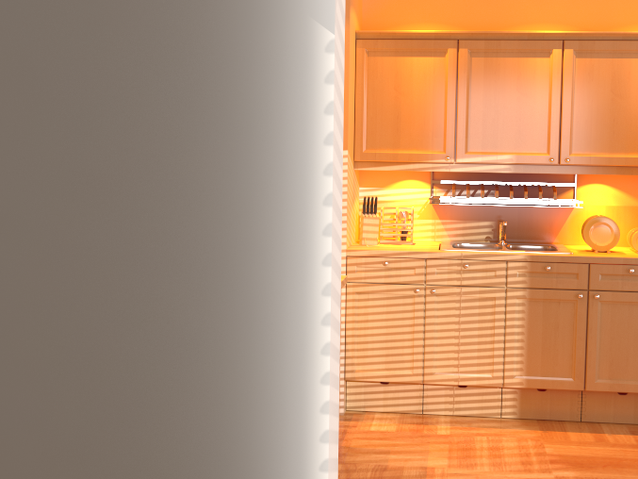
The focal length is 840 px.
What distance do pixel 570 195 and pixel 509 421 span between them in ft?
4.72

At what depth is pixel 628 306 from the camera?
4512 millimetres

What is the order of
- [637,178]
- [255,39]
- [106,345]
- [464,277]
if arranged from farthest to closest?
[637,178]
[464,277]
[106,345]
[255,39]

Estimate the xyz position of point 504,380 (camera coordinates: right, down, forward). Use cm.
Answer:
(104, 79, 466)

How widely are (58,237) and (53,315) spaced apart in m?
0.11

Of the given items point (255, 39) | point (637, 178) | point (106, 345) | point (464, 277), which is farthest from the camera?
point (637, 178)

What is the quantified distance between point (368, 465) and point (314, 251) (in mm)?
3105

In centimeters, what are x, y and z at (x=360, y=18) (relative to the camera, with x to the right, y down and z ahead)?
(25, -135, 508)

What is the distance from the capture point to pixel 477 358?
184 inches

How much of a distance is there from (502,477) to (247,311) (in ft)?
10.0

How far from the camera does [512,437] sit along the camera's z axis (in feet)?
14.6

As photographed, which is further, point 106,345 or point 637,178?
point 637,178

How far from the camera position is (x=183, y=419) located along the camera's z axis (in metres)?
1.19

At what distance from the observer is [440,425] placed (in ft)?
15.2

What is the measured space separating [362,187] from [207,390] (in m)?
4.16

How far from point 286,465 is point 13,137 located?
60cm

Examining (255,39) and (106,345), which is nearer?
(255,39)

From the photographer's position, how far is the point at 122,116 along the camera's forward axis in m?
1.17

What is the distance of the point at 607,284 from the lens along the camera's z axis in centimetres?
451

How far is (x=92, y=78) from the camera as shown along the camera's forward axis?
117 centimetres

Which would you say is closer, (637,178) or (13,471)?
(13,471)

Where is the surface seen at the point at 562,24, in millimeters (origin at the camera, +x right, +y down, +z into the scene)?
(1483, -1314, 4988)

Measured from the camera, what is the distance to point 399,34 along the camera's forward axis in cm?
483
